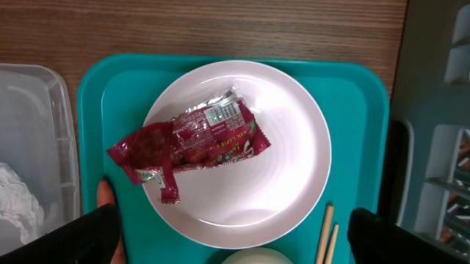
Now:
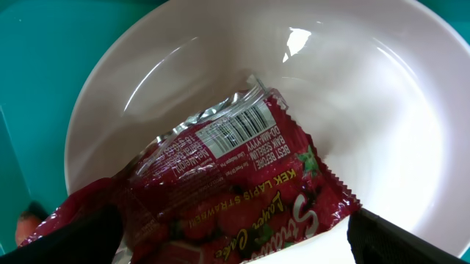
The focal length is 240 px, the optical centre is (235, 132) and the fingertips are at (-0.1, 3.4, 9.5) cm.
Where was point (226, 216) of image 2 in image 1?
[212, 151]
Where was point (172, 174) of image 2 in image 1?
[187, 131]
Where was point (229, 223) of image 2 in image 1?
[213, 153]
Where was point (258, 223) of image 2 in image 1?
[226, 153]
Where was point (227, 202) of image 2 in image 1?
[212, 147]
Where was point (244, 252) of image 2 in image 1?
[219, 162]
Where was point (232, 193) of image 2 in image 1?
[215, 143]
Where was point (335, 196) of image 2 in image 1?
[262, 141]
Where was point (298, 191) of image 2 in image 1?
[246, 139]
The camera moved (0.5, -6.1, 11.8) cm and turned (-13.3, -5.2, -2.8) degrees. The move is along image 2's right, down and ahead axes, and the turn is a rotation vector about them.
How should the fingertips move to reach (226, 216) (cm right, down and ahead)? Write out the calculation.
In image 1: (212, 151)
Lens distortion: small
Corrected for the turn = (212, 151) rotated by (13.3, 5.2, 2.8) degrees = (234, 94)
Shift in y = 94 − 216 = -122 px
Pixels from centre = 94 − 132 = -38 px
Depth = (focal length × move down − pixels from centre × move ahead) ÷ shift = (240 × (-6.1) − (-38) × 11.8) ÷ (-122) = (-1464 − (-448.4)) ÷ (-122) = -1015.6 ÷ (-122) = 8.3 cm
Right of the camera = (x − centre x) × depth ÷ focal length = (226 − 235) × 8.3 ÷ 240 = -0.3 cm
Down from the camera = (y − centre y) × depth ÷ focal length = (216 − 132) × 8.3 ÷ 240 = 2.9 cm
Offset = (right, down, depth) − fingertips = (-0.3, 2.9, 8.3) − (-0.1, 3.4, 9.5) = (-0.2, -0.5, -1.2) cm
If I closed now, would that point be between the fingertips? yes
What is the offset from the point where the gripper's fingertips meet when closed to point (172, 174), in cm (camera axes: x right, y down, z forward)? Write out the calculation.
In image 1: (187, 131)
Lens distortion: small
Corrected for the turn = (187, 131) rotated by (13.3, 5.2, 2.8) degrees = (210, 73)
Shift in y = 73 − 174 = -101 px
Pixels from centre = 73 − 132 = -59 px
Depth = (focal length × move down − pixels from centre × move ahead) ÷ shift = (240 × (-6.1) − (-59) × 11.8) ÷ (-101) = (-1464 − (-696.2)) ÷ (-101) = -767.8 ÷ (-101) = 7.6 cm
Right of the camera = (x − centre x) × depth ÷ focal length = (172 − 235) × 7.6 ÷ 240 = -2.0 cm
Down from the camera = (y − centre y) × depth ÷ focal length = (174 − 132) × 7.6 ÷ 240 = 1.3 cm
Offset = (right, down, depth) − fingertips = (-2.0, 1.3, 7.6) − (-0.1, 3.4, 9.5) = (-1.9, -2.1, -1.9) cm
If I closed now, would that point be between the fingertips? no
